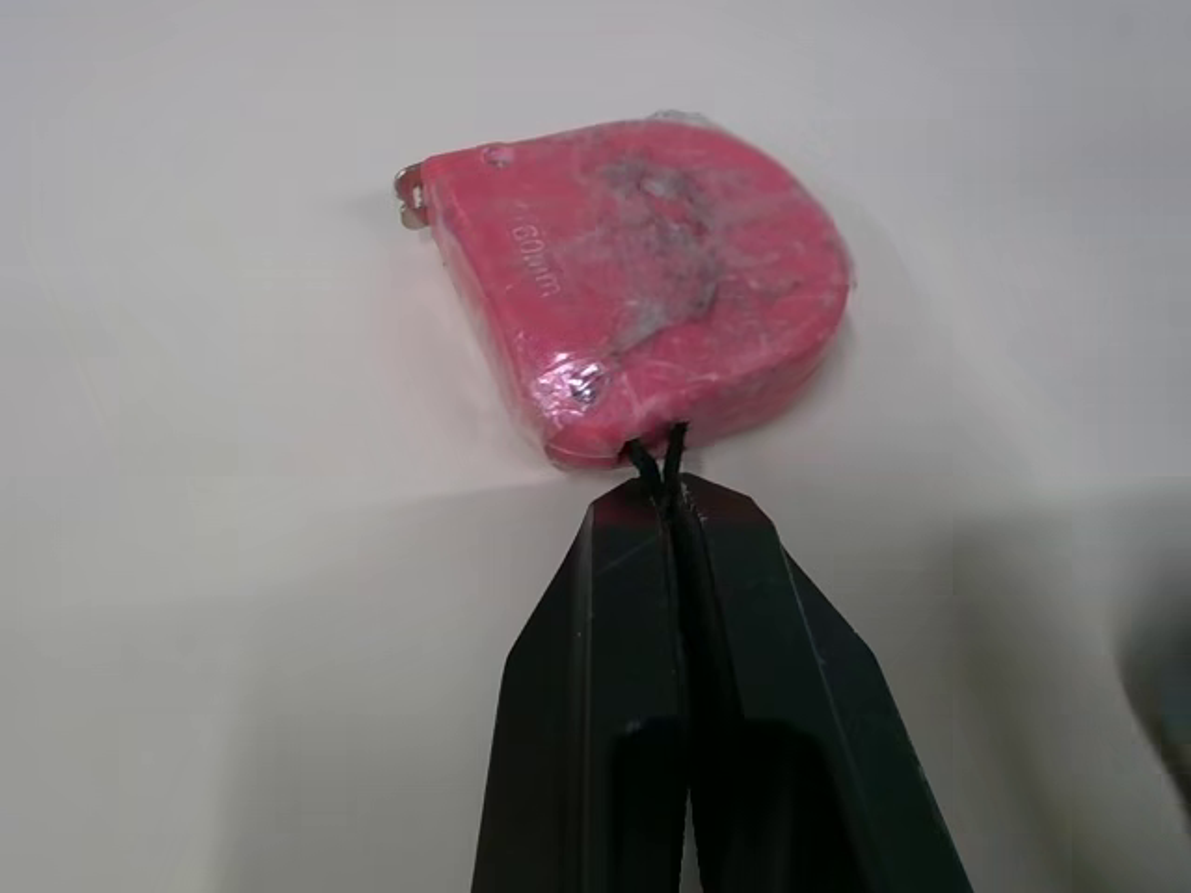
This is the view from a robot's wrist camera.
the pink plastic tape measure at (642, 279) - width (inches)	2.2
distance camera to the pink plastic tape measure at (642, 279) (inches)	3.9
